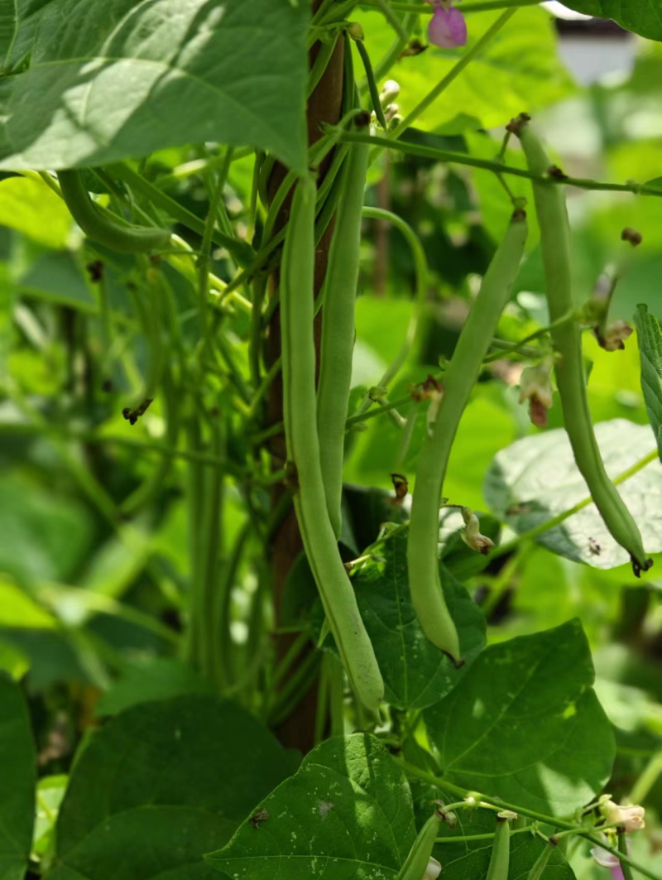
In camera coordinates, the green leaf seen at (496, 65) has a depth of 61.7cm.
In camera coordinates, the curved bean pod seen at (311, 454) has a depth of 38.0cm.
In camera coordinates, the dark green leaf seen at (529, 724) has a depth of 46.1cm.
In camera coordinates, the spot at (426, 512) has a depth of 38.2cm.
